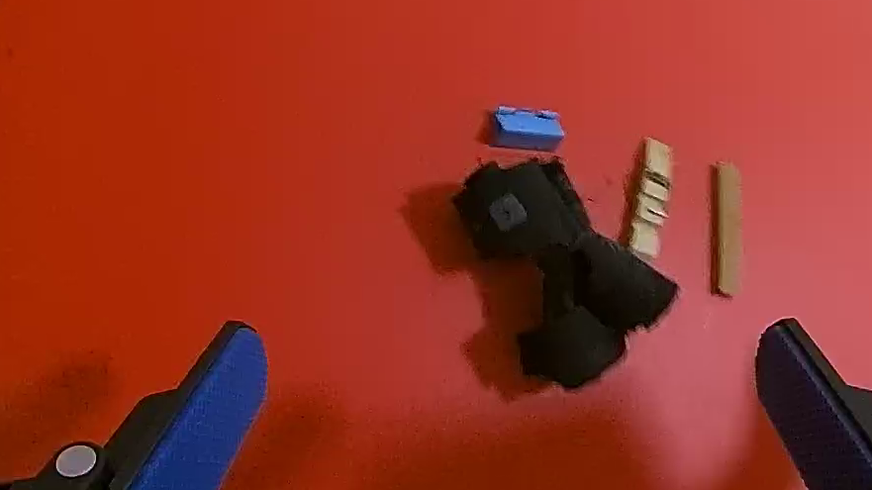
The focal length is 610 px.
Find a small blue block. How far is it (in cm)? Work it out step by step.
Pixel: (530, 131)
Edge pixels: (493, 126), (563, 132)
Size in pixels = sqrt((563 - 493)^2 + (132 - 126)^2) = 70 px
True size ≈ 2.8 cm
Distance from the camera = focal length * true size / size in pixels = 610 * 2.8 / 70 = 24.4 cm
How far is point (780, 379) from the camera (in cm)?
10.0
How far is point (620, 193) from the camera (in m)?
0.25
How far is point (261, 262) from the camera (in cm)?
19.2
